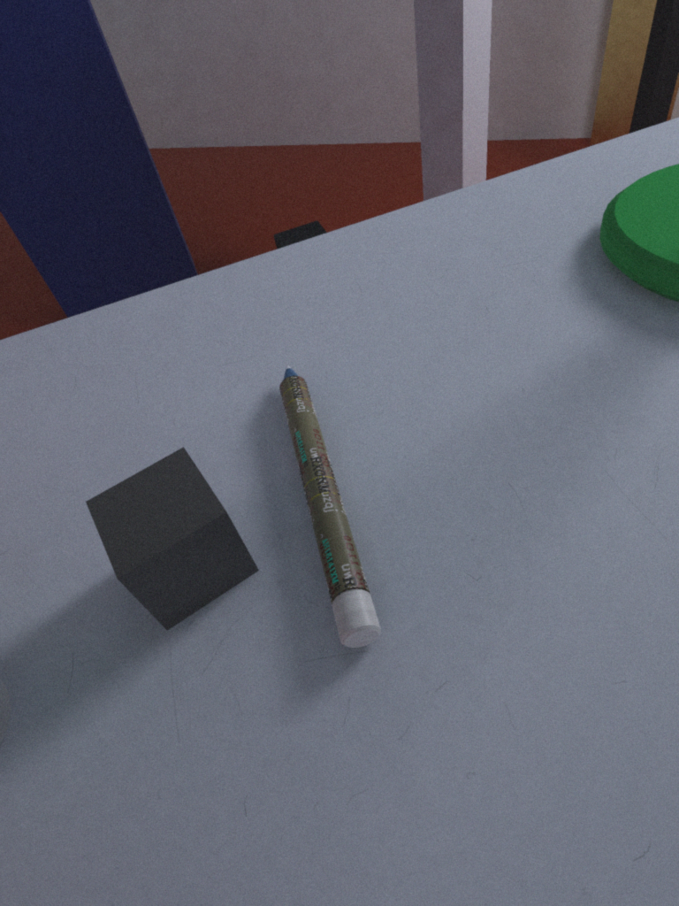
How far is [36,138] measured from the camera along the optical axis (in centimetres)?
174.0

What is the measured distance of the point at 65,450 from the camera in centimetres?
25.6

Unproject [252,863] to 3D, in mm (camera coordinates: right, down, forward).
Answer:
(-22, 105, 137)

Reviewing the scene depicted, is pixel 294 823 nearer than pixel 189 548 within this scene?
Yes

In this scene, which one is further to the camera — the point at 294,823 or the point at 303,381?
the point at 303,381

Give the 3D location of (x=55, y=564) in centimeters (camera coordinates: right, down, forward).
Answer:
(-11.2, 4.4, 21.2)

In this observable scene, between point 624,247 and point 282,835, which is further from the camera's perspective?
point 624,247

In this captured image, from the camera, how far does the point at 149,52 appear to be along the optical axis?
313.7 centimetres

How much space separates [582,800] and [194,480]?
5.52 inches

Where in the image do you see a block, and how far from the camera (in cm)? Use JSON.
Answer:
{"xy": [171, 539], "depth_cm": 16.4}

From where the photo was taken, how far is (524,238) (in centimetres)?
31.3

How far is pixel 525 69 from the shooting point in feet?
8.151

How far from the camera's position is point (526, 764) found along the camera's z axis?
14.1 centimetres

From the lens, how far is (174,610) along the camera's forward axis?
180 millimetres

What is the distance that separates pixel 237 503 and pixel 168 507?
0.046 metres

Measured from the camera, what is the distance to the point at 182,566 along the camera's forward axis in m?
0.170

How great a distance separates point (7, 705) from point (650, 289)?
0.315 meters
